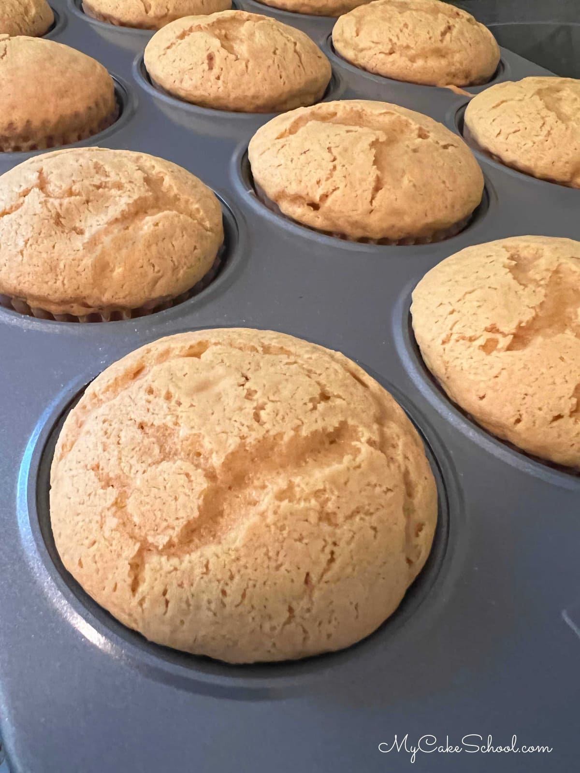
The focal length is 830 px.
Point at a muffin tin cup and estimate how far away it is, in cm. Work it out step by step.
Position in the image: (209, 114)
Edges: (136, 81), (340, 98)
Span in pixels = √((340 - 136)² + (98 - 81)²) = 205 px
True span ≈ 6.6 cm
Depth = focal length × true span / span in pixels = 830 × 6.6 / 205 = 26.7 cm
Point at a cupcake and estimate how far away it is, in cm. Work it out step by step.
Position in the image: (242, 495)
Edges: (53, 462), (434, 529)
Span in pixels = √((434 - 53)² + (529 - 462)²) = 387 px
True span ≈ 7.1 cm
Depth = focal length × true span / span in pixels = 830 × 7.1 / 387 = 15.2 cm
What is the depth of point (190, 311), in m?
0.20
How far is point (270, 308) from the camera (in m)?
0.20
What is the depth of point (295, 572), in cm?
14.5
